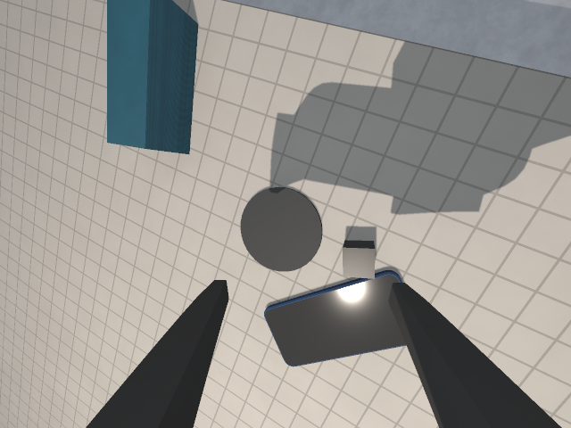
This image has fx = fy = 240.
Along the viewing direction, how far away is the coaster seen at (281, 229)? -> around 245mm
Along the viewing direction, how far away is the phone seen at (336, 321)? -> around 236mm
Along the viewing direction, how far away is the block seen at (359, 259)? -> around 203mm
